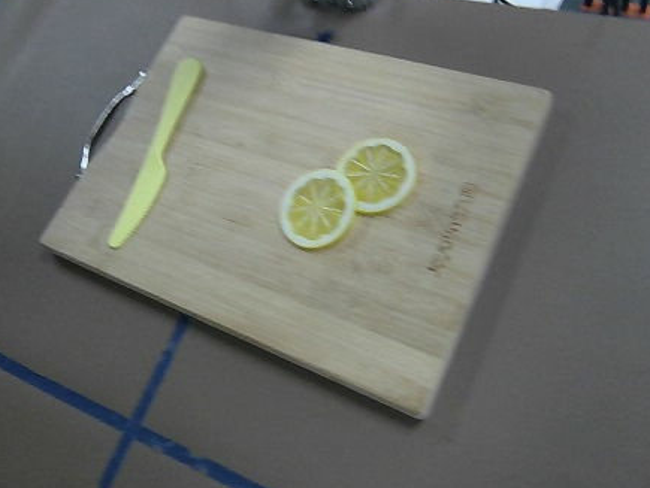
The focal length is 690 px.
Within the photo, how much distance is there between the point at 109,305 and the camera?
0.52 metres

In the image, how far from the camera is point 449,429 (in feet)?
1.36

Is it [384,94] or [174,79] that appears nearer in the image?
[384,94]

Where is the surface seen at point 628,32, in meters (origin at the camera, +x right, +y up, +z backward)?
(0.220, 0.154, -0.500)

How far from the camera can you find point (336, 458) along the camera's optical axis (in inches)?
16.76

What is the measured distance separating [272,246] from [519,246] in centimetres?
16.6

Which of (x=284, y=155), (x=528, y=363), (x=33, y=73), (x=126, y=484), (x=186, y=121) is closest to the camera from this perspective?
(x=528, y=363)

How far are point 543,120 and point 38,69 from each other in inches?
18.67

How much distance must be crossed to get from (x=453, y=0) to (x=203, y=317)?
1.050 ft

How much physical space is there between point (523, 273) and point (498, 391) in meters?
0.08

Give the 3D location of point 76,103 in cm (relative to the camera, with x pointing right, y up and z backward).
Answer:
(-22.7, 12.9, -62.3)

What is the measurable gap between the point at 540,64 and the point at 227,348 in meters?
0.30

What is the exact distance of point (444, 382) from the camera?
427mm

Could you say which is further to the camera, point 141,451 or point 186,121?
point 186,121

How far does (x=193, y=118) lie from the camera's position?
0.56 meters

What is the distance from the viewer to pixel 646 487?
377mm

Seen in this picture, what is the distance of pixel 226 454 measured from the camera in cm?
44.5

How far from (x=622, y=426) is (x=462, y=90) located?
0.809ft

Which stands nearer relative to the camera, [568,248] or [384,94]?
[568,248]

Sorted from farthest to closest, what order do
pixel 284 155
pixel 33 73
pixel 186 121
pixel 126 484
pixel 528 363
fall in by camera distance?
pixel 33 73 > pixel 186 121 > pixel 284 155 > pixel 126 484 > pixel 528 363

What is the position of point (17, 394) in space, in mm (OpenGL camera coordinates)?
(-226, -111, -506)

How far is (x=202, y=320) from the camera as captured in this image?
0.48 m

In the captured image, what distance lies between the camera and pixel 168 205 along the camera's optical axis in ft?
1.72
